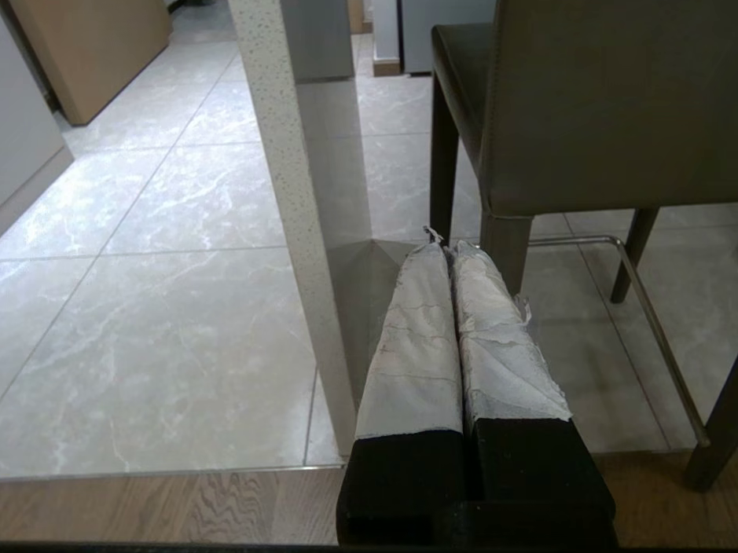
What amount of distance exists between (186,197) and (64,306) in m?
0.471

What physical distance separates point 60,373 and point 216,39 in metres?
2.171

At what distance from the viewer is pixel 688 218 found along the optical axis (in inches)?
49.96

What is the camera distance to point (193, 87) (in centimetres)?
220.4

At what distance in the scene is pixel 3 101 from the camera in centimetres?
149.1

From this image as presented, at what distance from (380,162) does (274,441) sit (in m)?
0.975

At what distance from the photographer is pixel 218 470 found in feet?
2.801

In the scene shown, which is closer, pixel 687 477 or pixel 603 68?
pixel 603 68

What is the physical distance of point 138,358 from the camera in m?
1.059

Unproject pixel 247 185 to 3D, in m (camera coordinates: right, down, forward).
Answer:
(-0.357, -0.270, 1.547)

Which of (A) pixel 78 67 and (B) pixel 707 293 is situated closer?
(B) pixel 707 293

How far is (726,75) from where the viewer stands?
35.4cm

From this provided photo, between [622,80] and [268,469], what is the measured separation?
756mm

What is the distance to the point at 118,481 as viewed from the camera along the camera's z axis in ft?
2.809

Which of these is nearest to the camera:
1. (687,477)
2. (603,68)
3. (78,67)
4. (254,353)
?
(603,68)

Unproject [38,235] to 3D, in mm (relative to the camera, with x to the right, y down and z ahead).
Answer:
(-895, -112, 1434)

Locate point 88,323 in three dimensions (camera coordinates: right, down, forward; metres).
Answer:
(-0.612, 0.102, 1.150)

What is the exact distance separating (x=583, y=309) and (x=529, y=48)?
2.714ft

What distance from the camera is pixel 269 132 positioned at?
48.5cm

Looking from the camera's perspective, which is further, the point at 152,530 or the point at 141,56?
the point at 141,56

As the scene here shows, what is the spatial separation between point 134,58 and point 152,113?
0.530 metres

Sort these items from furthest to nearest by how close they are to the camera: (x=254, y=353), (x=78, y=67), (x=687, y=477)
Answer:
1. (x=78, y=67)
2. (x=254, y=353)
3. (x=687, y=477)

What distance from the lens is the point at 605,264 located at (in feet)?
3.814
